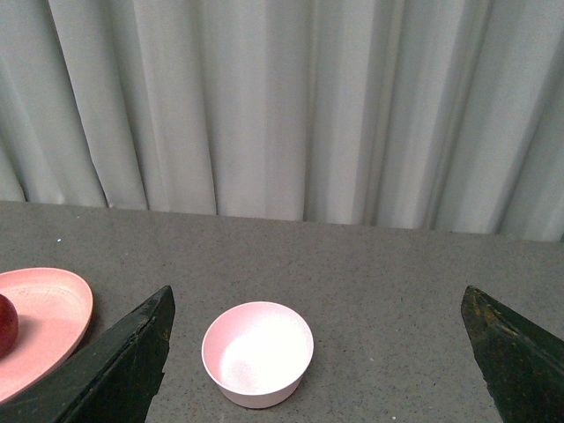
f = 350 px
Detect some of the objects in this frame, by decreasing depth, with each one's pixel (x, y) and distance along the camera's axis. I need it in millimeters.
- gray curtain: [438, 115]; 572 mm
- pink plate: [53, 306]; 495 mm
- pink bowl: [257, 353]; 431 mm
- dark red apple: [9, 320]; 418 mm

